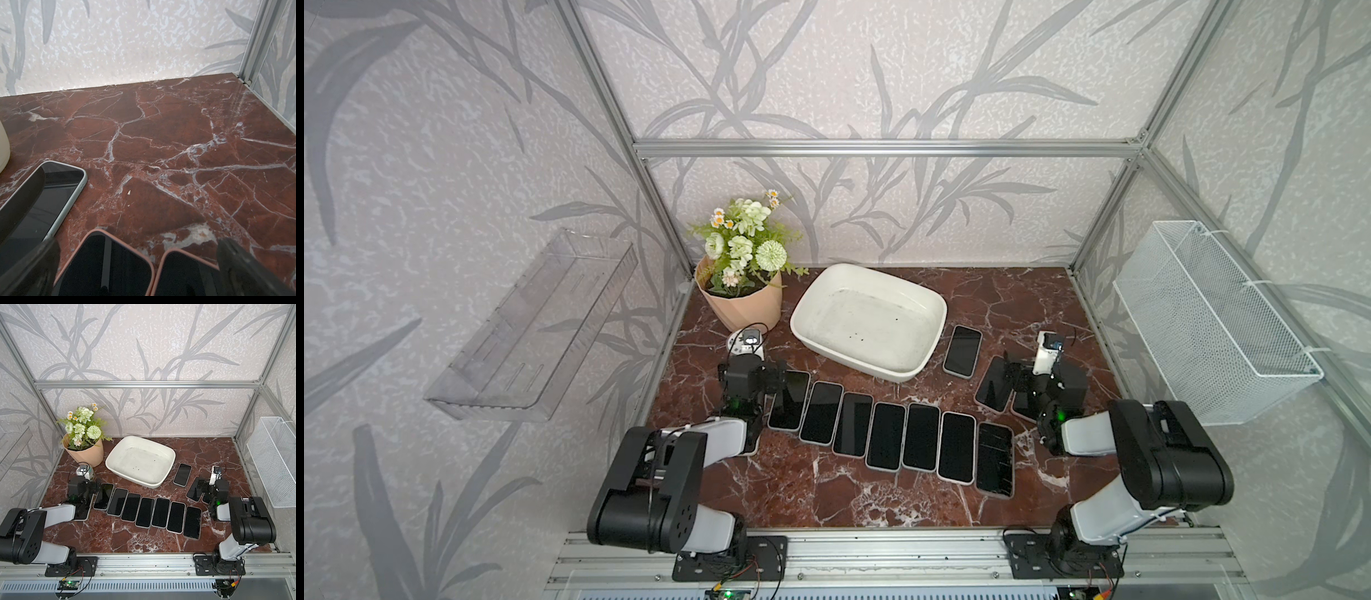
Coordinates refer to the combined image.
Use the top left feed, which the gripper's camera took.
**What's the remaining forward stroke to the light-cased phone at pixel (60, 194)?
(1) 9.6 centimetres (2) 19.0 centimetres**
1

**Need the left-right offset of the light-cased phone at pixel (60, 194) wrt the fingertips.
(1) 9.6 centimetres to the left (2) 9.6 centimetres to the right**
1

